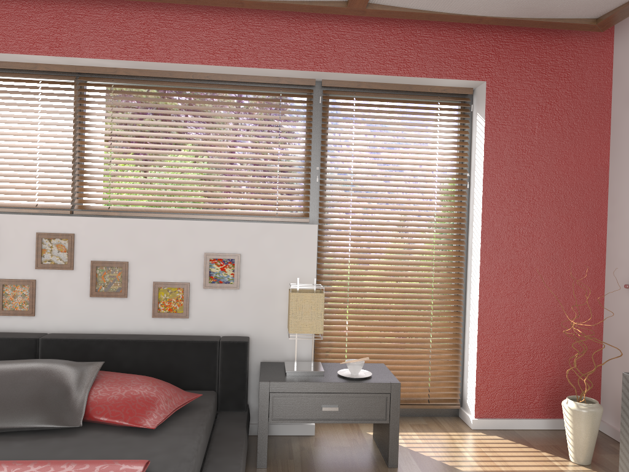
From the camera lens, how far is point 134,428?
229cm

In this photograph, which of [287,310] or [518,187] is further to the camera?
[518,187]

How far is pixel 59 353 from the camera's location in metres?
2.81

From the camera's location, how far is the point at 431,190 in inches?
136

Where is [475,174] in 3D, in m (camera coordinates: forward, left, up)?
(3.41, -1.01, 0.39)

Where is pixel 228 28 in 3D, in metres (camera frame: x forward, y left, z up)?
(3.15, 0.50, 1.20)

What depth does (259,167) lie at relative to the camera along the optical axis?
3359 mm

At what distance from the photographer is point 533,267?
3.32m

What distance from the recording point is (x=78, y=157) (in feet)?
10.8

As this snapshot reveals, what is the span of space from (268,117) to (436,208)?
3.94 ft

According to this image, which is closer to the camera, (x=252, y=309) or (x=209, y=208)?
(x=252, y=309)

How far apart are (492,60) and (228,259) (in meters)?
1.97

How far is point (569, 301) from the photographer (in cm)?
334

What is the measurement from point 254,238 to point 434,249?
45.5 inches

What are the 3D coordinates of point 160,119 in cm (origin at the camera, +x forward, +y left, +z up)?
(336, 95, 72)

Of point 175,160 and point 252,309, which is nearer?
point 252,309

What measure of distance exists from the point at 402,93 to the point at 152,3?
5.20 ft

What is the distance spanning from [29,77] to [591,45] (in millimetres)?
3419

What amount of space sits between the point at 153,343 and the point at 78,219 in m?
0.81

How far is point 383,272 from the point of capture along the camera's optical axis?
3.43 meters

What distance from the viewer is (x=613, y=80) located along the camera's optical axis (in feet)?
11.0
